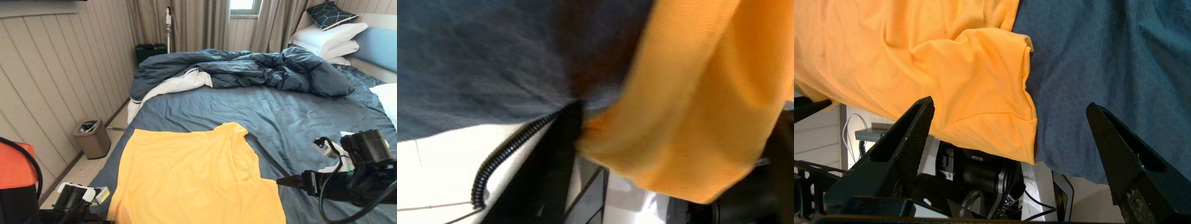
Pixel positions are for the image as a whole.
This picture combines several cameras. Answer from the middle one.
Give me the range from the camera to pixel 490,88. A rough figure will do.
Around 4 inches.

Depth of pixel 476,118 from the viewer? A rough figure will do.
5 inches, roughly.

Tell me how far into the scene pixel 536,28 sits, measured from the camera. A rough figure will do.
Estimated at 3 inches.

